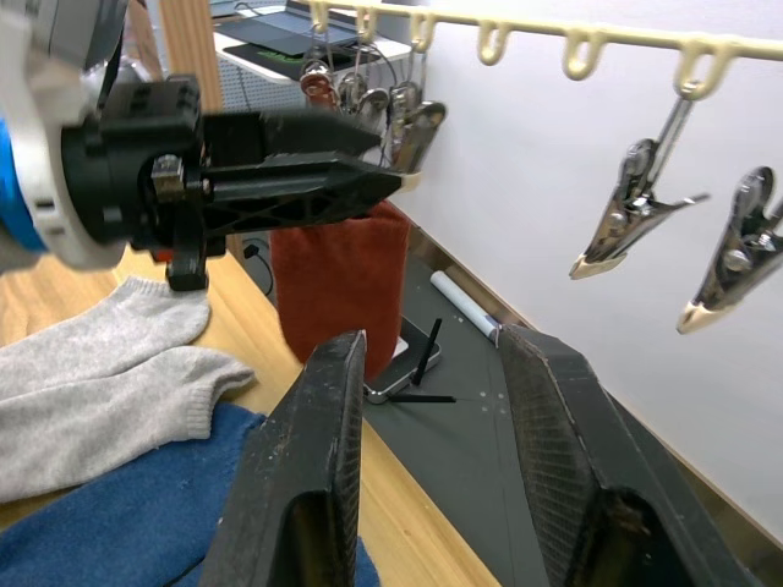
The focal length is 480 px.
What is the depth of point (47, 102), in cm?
14.4
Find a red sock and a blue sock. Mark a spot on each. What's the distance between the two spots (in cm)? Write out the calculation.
Red sock: pixel (338, 272), depth ≈ 25.1 cm
Blue sock: pixel (137, 526), depth ≈ 27.1 cm
Difference in the image plane ≈ 18.7 cm
Depth difference = 27.1 - 25.1 = 2.0 cm
Total distance = sqrt(difference in the image plane^2 + depth difference^2) = sqrt(18.7^2 + 2.0^2) = 18.8 cm
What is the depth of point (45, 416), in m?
0.307
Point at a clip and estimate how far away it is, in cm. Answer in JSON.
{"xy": [746, 257], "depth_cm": 13.1}
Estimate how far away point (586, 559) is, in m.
0.065
